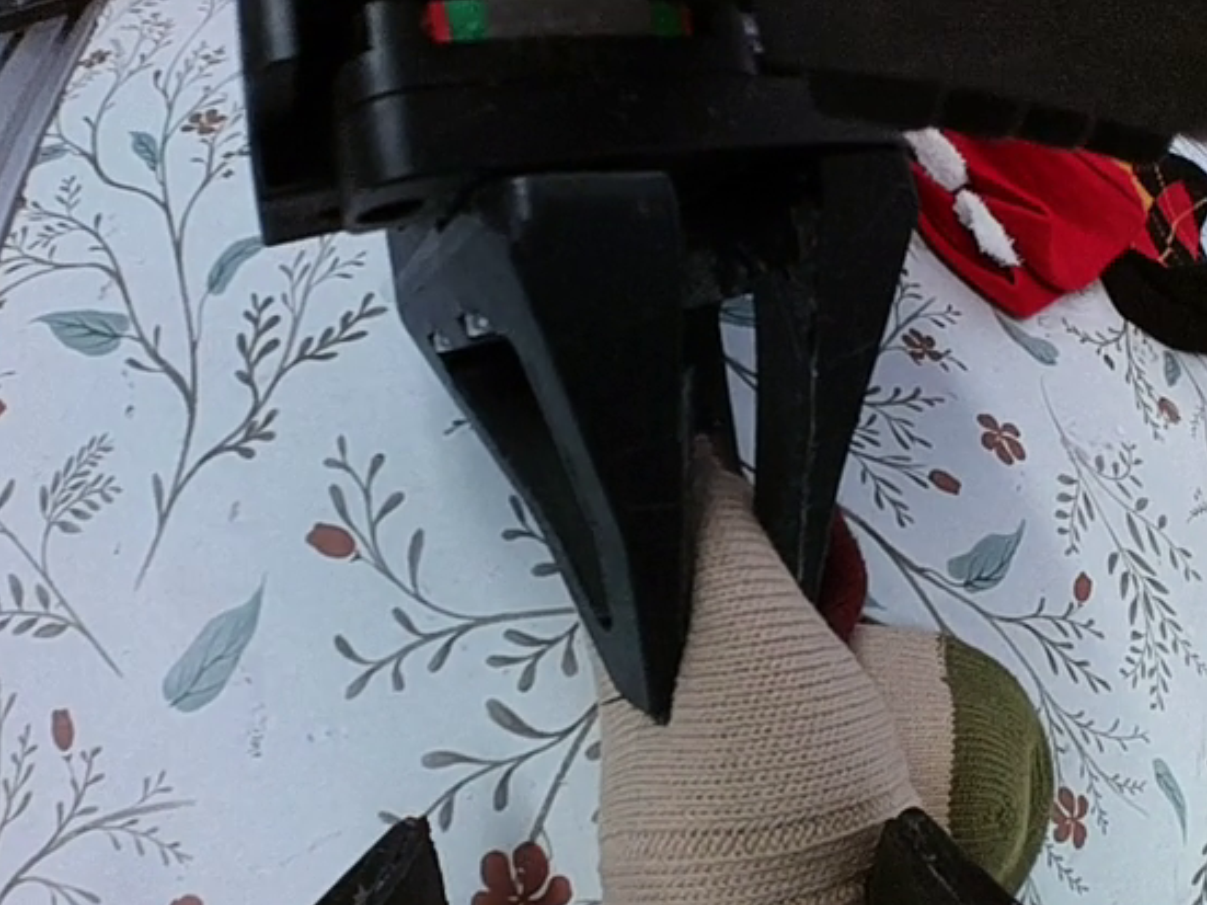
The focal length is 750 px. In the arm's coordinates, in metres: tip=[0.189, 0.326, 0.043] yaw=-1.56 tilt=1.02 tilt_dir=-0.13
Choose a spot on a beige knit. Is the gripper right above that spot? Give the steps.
Beige knit: at (745, 807)
Spot straight below the gripper: (659, 854)
Gap right in the picture ≈ 0.009 m
Gap up in the picture ≈ 0.005 m
Picture right, in the arm's axes = (cos(yaw), sin(yaw)) = (cos(-1.56), sin(-1.56)) = (0.011, -1.000)
Picture up, in the arm's axes = (-sin(yaw), cos(yaw)) = (1.000, 0.011)
Move = gap right × picture right + gap up × picture up = 0.009 × (0.011, -1.000) + 0.005 × (1.000, 0.011) = (0.005, -0.009) m
Target = tip + move = (0.189, 0.326) + (0.005, -0.009) = (0.194, 0.317) m
Distance to move = √(0.005² + (-0.009)²) = 0.010 m
Lined up (within 0.02 m)? 0.010 < 0.02, so yes
